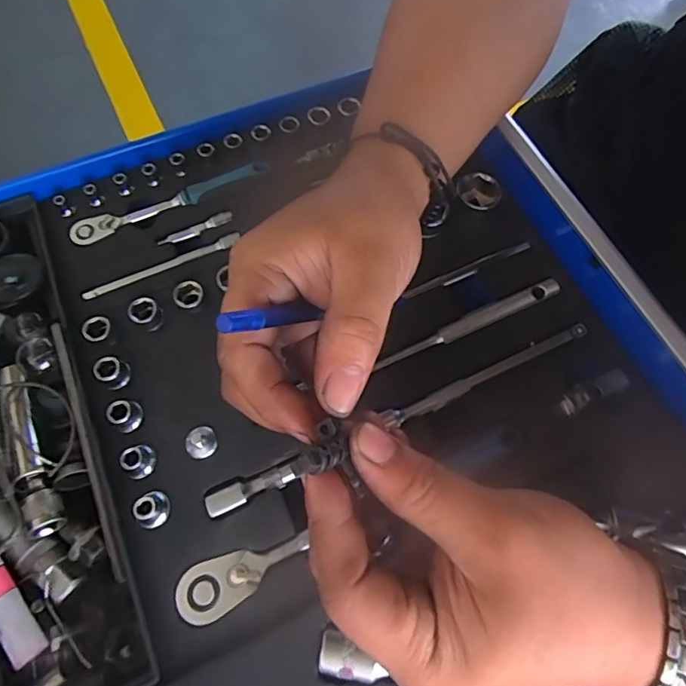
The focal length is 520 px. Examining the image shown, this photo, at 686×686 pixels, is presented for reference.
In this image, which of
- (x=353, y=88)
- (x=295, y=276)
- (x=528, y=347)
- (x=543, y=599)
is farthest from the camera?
(x=353, y=88)

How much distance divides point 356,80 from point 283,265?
223mm

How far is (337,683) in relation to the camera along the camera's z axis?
0.246m

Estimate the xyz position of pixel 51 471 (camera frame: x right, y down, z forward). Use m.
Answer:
(-0.143, 0.061, 0.267)

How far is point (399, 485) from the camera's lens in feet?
0.605

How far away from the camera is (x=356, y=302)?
0.193 m

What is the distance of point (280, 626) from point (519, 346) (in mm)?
193

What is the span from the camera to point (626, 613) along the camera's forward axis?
0.178m

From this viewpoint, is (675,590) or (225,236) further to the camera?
(225,236)

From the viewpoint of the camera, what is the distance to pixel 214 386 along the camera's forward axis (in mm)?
296

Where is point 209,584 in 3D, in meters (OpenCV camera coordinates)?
(-0.063, 0.112, 0.260)

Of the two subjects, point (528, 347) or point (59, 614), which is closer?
point (59, 614)

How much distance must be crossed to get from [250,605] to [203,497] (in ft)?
0.181

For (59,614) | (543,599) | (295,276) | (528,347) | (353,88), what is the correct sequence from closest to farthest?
(543,599), (295,276), (59,614), (528,347), (353,88)

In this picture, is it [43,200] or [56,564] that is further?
[43,200]

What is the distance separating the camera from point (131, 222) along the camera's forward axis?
331mm

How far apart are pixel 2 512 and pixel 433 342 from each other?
240 mm

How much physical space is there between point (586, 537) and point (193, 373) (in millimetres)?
209

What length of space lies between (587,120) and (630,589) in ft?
1.151

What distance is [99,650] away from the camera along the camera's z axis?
0.855ft

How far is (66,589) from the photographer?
0.864ft

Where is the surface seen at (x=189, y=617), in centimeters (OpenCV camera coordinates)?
(-7.0, 12.5, 25.6)

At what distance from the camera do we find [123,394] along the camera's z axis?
0.965 ft
